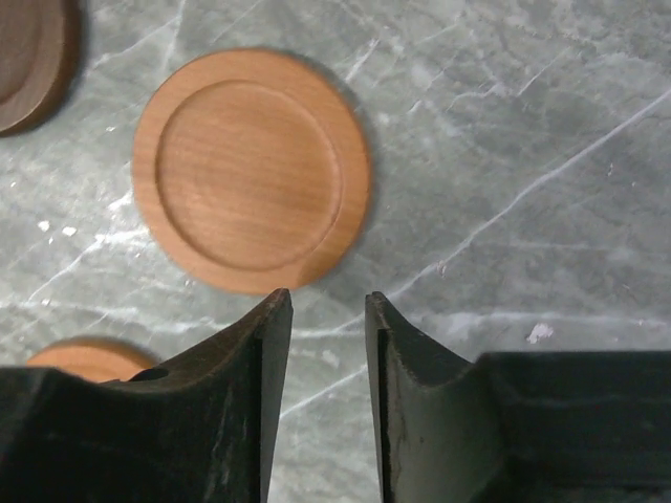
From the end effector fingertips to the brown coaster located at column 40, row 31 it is 14 centimetres.
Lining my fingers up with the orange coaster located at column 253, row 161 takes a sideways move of 3 centimetres to the left.
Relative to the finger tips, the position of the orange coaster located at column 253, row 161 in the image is higher.
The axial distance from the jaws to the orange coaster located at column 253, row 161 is 4 centimetres.
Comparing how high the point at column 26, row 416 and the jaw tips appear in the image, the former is lower.
